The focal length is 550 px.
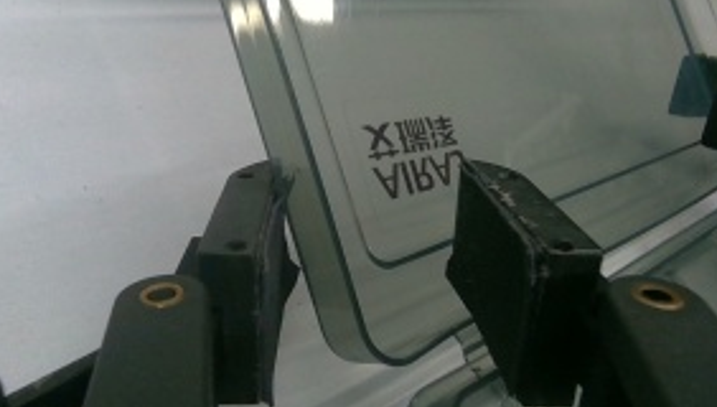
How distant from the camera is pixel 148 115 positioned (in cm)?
13.1

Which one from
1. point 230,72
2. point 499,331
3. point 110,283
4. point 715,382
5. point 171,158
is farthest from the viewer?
point 230,72

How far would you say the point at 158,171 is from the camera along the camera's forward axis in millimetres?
124

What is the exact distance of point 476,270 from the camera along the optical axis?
89 millimetres

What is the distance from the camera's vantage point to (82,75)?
0.128 metres

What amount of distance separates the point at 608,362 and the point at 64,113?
0.382ft

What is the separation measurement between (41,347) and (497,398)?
0.100 metres

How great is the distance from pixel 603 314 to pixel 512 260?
1.3 centimetres

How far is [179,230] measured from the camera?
0.119 m

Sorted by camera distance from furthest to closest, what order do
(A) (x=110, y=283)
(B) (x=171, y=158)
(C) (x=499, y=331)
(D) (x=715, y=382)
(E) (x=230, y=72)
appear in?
1. (E) (x=230, y=72)
2. (B) (x=171, y=158)
3. (A) (x=110, y=283)
4. (C) (x=499, y=331)
5. (D) (x=715, y=382)

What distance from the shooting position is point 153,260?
112 mm

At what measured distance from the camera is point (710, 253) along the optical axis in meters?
0.216

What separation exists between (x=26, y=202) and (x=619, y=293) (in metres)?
0.105

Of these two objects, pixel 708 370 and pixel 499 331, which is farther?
pixel 499 331

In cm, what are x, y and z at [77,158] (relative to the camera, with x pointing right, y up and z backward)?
(-6.2, 1.0, -11.6)

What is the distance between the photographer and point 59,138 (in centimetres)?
11.6

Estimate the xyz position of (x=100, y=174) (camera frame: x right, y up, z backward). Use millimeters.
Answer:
(-57, 6, -117)

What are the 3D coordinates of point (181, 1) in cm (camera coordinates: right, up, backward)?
(-5.2, 5.9, -15.7)

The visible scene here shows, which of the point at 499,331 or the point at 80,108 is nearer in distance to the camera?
the point at 499,331

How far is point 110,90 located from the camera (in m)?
0.129

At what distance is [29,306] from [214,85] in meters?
0.074

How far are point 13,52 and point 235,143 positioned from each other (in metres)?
0.055

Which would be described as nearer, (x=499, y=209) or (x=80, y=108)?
(x=499, y=209)
